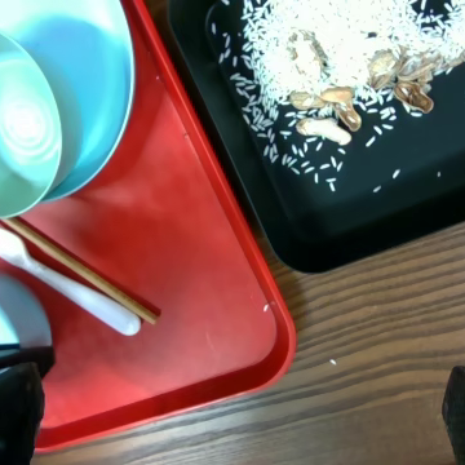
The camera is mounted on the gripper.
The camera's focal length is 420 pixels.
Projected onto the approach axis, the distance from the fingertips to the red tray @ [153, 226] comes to 210 millimeters.
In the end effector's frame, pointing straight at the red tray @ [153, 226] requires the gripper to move down.
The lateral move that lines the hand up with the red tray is 67 millimeters to the left.
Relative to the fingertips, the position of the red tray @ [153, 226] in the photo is higher.
